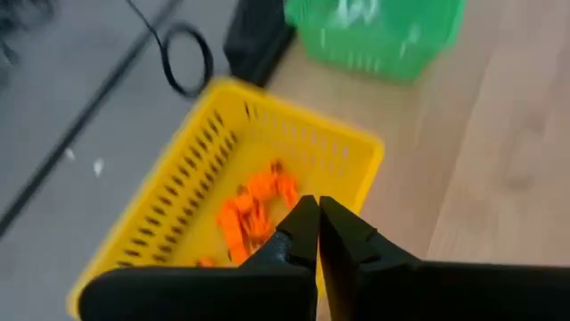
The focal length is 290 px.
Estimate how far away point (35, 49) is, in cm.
30.1
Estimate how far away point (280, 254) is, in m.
0.06
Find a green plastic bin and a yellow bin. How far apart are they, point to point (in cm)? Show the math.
Green plastic bin: pixel (386, 45), depth: about 19.6 cm
Yellow bin: pixel (246, 128), depth: about 21.4 cm
Gap across the image: about 11.2 cm
Depth gap = 21.4 - 19.6 = 1.8 cm
Distance = sqrt(gap across the image^2 + depth gap^2) = sqrt(11.2^2 + 1.8^2) = 11.3 cm
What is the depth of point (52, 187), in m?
0.24
